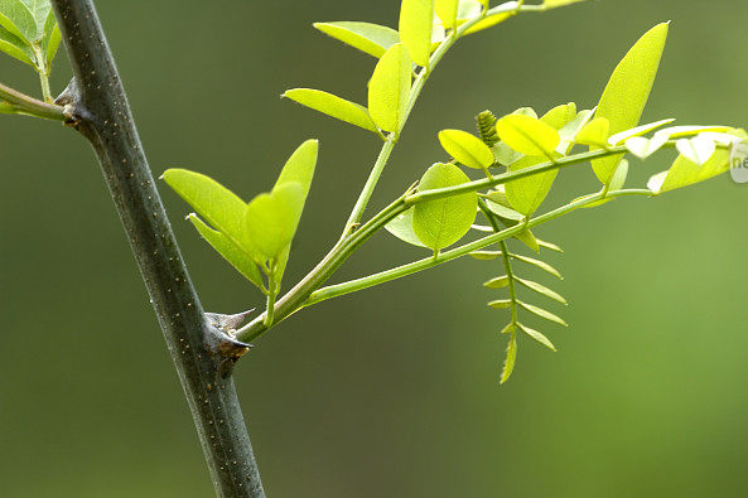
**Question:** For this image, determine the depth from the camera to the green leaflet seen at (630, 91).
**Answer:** 22 centimetres

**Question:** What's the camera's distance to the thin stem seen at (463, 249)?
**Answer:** 22 centimetres

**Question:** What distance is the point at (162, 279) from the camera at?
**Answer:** 21 centimetres

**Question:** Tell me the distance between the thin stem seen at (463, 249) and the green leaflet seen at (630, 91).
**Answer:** 4 centimetres

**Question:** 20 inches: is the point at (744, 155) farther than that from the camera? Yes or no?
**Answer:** no

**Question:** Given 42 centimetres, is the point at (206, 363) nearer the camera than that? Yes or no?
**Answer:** yes

